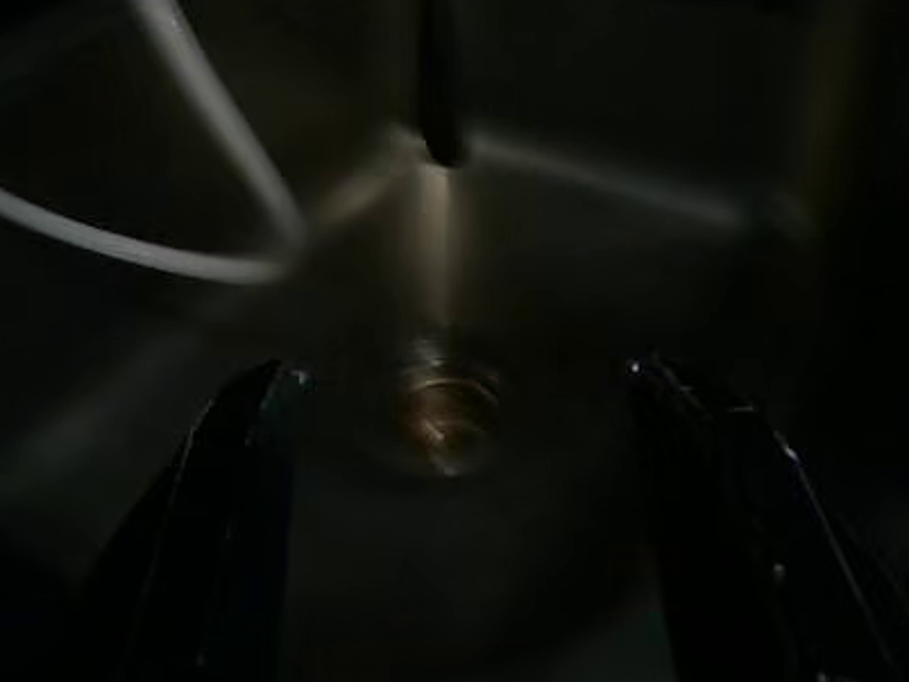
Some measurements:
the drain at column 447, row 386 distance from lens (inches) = 21.7
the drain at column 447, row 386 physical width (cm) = 5.8
